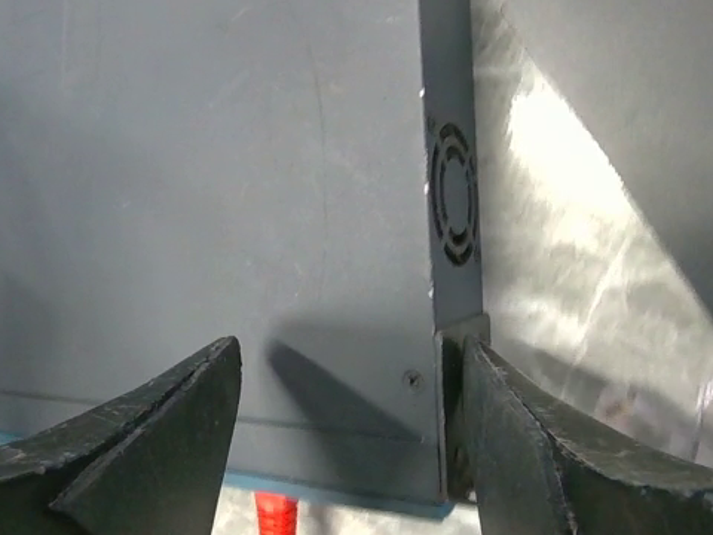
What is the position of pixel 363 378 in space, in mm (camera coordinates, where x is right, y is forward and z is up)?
(2, 146, -28)

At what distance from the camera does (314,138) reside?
14.9 cm

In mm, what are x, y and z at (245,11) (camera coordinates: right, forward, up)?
(-29, 157, 68)

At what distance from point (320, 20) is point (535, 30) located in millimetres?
52

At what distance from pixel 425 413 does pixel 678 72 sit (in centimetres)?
9.4

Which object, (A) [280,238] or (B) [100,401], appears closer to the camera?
(A) [280,238]

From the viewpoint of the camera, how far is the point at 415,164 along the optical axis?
0.136 metres

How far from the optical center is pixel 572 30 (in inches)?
5.30

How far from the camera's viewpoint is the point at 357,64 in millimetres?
142

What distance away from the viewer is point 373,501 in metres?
0.146

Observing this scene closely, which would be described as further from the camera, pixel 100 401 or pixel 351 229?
pixel 100 401

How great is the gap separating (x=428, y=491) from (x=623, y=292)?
0.074 m

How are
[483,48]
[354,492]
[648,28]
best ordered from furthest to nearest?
[483,48], [354,492], [648,28]

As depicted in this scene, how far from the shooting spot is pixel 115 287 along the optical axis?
0.188 meters

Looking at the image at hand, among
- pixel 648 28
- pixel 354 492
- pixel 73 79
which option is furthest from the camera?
pixel 73 79

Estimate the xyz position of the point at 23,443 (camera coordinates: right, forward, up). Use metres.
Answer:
(-0.048, 0.084, -0.026)

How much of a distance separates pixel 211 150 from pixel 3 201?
10.0 cm

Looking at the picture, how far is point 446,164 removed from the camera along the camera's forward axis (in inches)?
5.76

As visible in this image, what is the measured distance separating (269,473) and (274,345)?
0.036 metres

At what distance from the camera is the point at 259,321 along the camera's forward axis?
0.528 feet

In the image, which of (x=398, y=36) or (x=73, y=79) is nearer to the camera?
(x=398, y=36)

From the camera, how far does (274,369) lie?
0.159 m

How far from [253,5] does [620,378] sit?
0.140 meters
